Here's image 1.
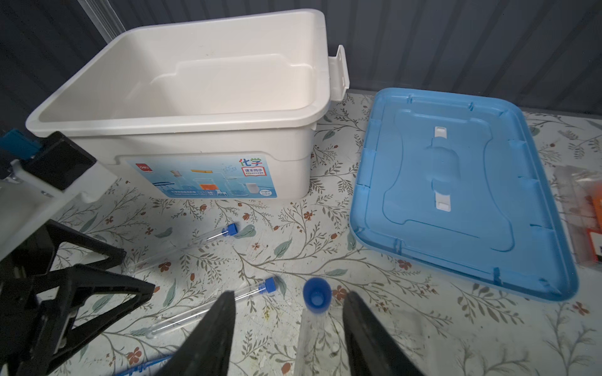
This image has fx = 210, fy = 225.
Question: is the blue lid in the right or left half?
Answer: right

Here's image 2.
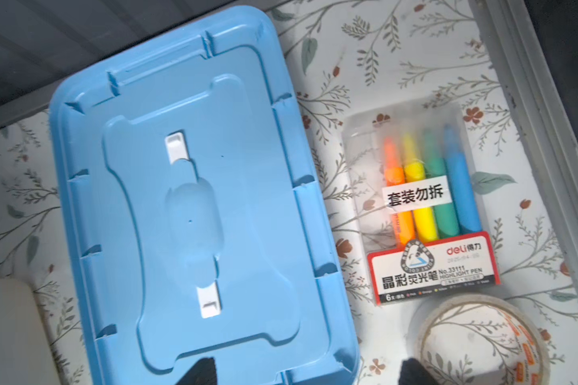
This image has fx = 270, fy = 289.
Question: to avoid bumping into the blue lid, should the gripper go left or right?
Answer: right

